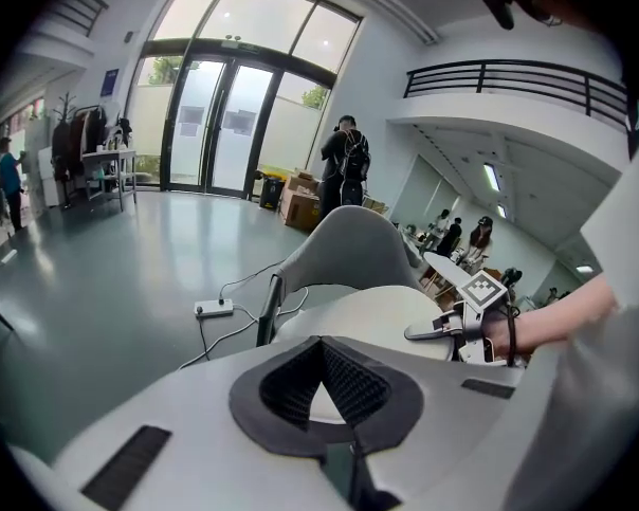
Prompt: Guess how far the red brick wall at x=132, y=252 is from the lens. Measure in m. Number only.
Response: can't see any red brick wall

